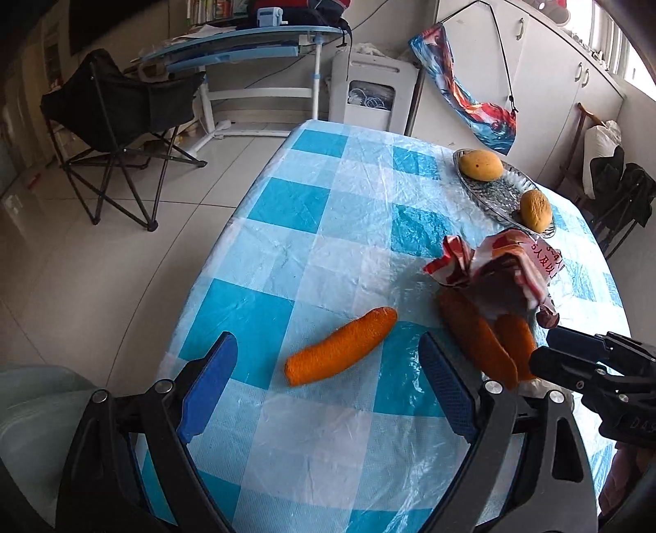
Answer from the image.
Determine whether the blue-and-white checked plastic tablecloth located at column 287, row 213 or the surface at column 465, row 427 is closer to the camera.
surface at column 465, row 427

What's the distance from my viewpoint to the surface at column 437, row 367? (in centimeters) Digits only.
9

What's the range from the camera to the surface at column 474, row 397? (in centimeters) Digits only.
6

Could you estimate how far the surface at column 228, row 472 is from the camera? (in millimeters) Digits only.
86

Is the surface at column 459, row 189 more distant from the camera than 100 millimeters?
yes

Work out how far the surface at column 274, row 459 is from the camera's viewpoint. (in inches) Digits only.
4

